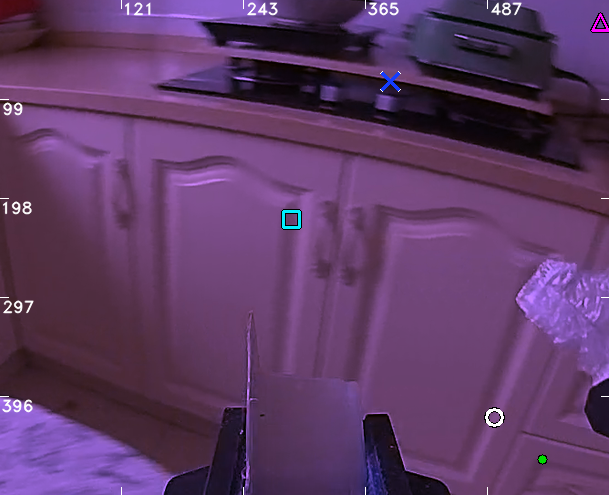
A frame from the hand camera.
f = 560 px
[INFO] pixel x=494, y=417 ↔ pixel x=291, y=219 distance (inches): 21.9
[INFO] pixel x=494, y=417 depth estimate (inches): 42.4
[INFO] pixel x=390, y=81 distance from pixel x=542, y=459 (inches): 32.3
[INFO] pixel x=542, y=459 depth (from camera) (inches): 42.6
